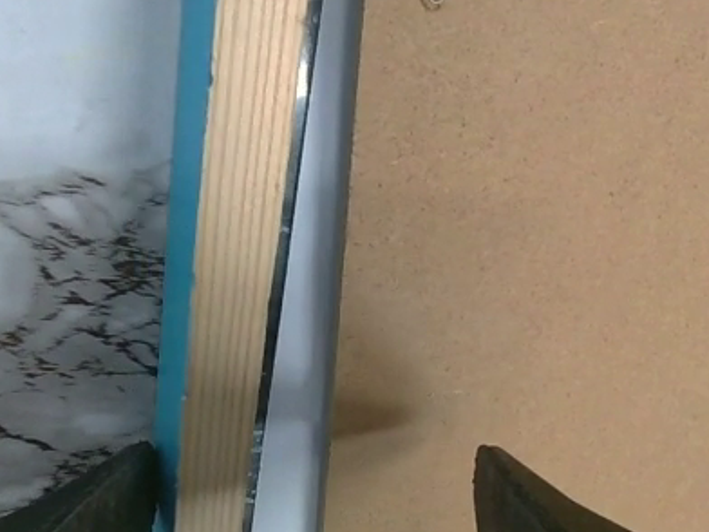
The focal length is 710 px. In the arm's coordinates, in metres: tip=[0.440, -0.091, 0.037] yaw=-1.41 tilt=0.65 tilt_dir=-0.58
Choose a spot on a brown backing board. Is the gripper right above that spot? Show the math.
Brown backing board: at (632, 259)
Spot straight below the gripper: (283, 428)
Gap right in the image ≈ 0.091 m
Gap up in the image ≈ 0.032 m
Image right, in the arm's axes = (cos(yaw), sin(yaw)) = (cos(-1.41), sin(-1.41)) = (0.160, -0.987)
Image up, in the arm's axes = (-sin(yaw), cos(yaw)) = (0.987, 0.160)
Move = gap right × image right + gap up × image up = 0.091 × (0.160, -0.987) + 0.032 × (0.987, 0.160) = (0.046, -0.085) m
New position = tip + move = (0.440, -0.091) + (0.046, -0.085) = (0.486, -0.176) m
Length of the move = √(0.046² + (-0.085)²) = 0.097 m
Lined up (within 0.02 m)? 0.097 ≥ 0.02, so no
